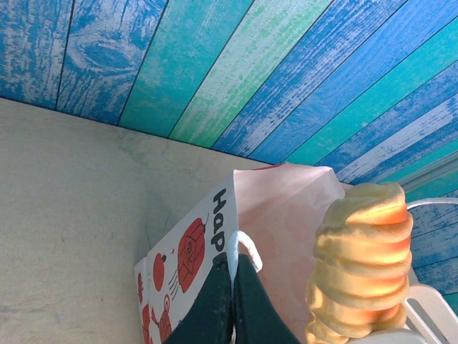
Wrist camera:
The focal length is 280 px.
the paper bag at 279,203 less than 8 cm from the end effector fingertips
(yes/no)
no

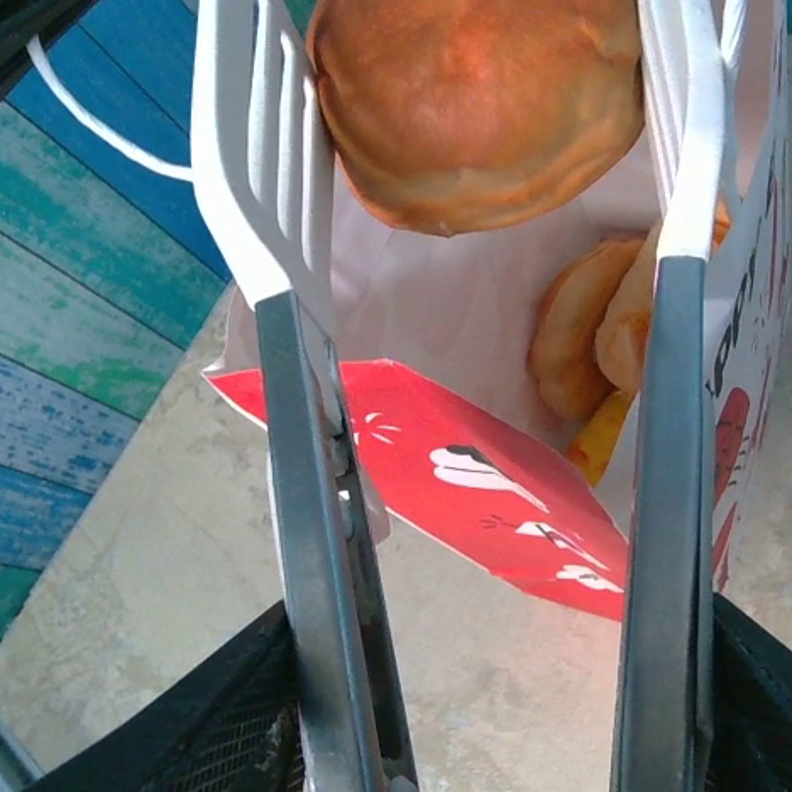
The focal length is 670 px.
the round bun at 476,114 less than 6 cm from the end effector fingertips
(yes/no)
no

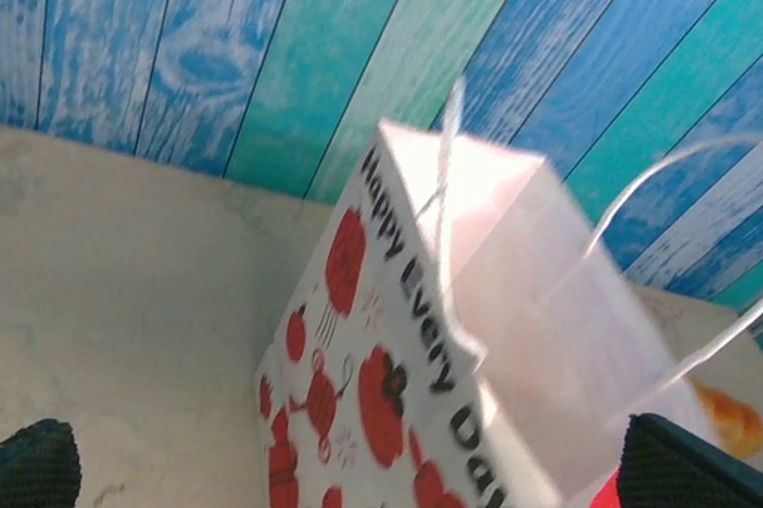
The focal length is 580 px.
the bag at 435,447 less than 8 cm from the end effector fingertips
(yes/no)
no

